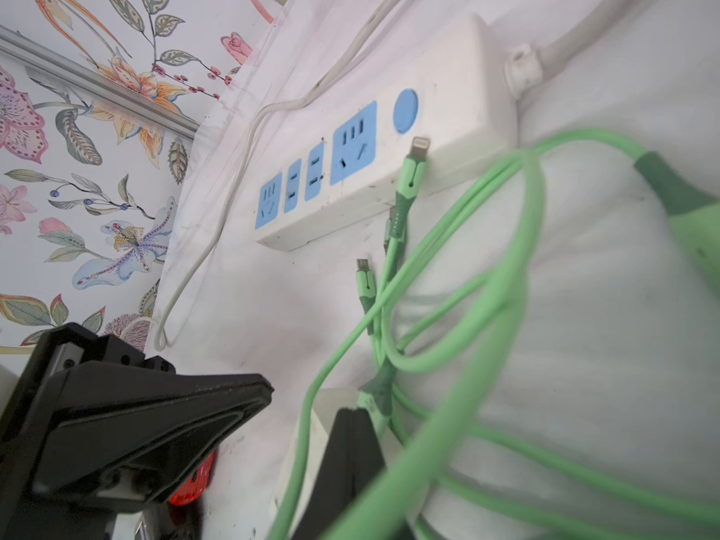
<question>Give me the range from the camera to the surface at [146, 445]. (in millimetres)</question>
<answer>It's 118 millimetres away.</answer>
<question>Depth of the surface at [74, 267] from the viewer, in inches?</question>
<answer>I'd estimate 21.3 inches.</answer>
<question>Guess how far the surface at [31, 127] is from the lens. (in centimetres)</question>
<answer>51.1 centimetres from the camera.</answer>
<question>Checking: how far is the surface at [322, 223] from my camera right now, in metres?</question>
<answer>Depth: 0.177 metres.</answer>
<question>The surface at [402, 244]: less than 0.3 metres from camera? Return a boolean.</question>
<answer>True</answer>
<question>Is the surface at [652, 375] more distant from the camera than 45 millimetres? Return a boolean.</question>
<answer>True</answer>
